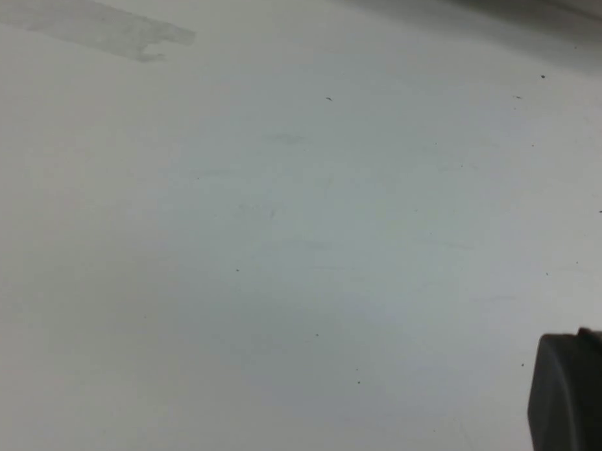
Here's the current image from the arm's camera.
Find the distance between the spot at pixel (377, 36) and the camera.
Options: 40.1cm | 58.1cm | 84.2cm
40.1cm
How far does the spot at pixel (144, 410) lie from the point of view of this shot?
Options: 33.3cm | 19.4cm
19.4cm
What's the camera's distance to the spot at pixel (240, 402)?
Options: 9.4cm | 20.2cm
20.2cm
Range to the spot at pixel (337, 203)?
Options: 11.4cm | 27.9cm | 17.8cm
27.9cm
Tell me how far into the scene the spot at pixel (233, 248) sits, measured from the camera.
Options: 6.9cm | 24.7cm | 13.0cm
24.7cm
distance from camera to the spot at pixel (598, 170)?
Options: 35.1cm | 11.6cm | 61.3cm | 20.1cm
35.1cm
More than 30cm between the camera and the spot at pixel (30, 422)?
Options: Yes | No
No
